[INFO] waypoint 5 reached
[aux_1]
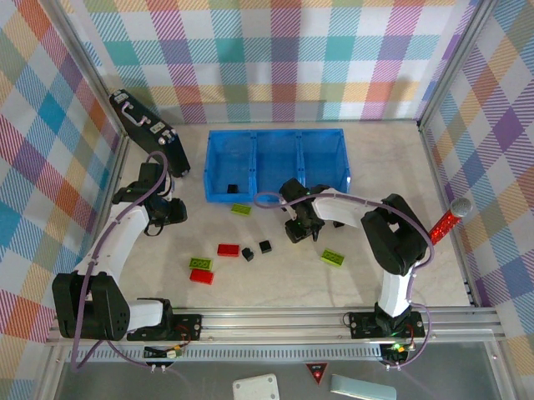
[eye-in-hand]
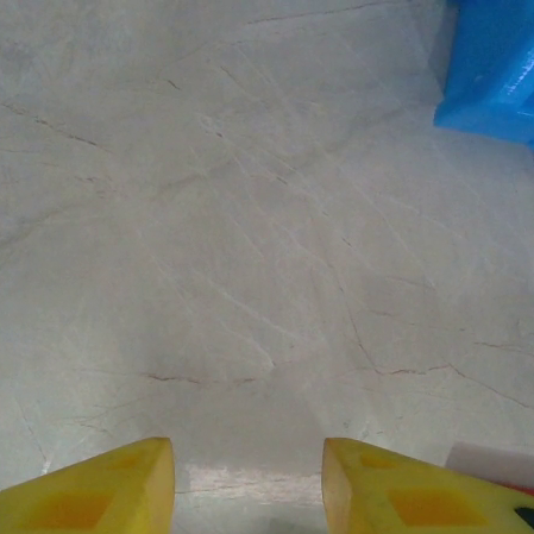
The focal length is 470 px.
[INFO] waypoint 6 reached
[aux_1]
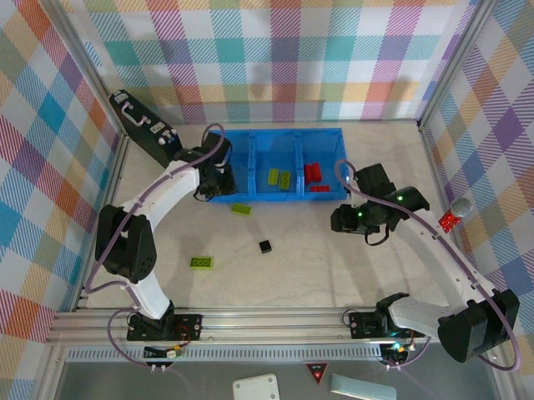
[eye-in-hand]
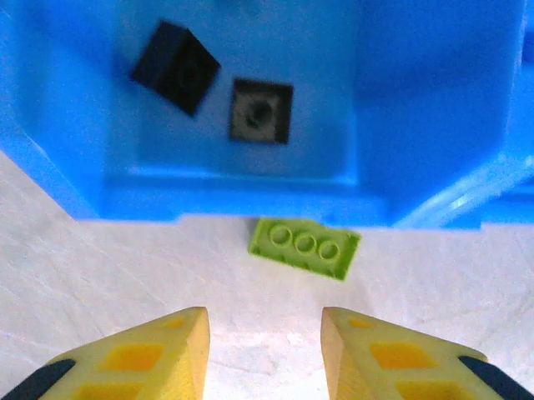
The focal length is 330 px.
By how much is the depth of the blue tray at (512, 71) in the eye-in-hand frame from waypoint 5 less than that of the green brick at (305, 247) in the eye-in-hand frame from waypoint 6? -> 0.061 metres.
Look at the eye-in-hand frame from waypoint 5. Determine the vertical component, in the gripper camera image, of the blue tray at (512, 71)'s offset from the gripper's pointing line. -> 0.070 metres up.
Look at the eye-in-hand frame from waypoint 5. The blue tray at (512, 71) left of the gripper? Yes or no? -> No.
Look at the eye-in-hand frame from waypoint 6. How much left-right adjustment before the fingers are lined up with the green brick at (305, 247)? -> 0.025 metres to the right.
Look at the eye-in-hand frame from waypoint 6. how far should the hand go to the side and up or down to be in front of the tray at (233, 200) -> 0.013 metres to the left, 0.010 metres up.
